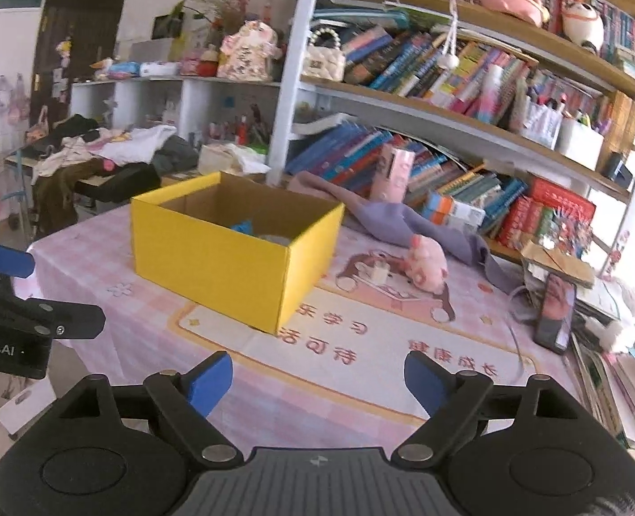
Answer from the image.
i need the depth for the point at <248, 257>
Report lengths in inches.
It's about 14.0 in away.
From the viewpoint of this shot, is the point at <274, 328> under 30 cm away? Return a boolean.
false
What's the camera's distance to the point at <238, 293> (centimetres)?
Its depth is about 37.9 cm.
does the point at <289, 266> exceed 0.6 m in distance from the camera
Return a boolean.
false
